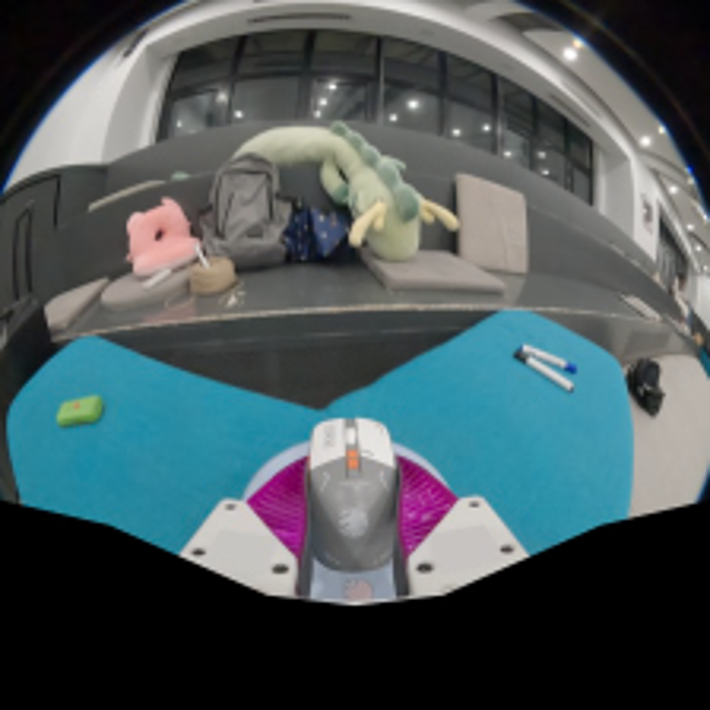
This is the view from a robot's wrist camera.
Question: Give me the range from the camera to the blue mat seen at <223, 407>.
Answer: about 335 mm

Question: How far off is the surface at <572, 467> from whoever took this picture?
Answer: about 252 mm

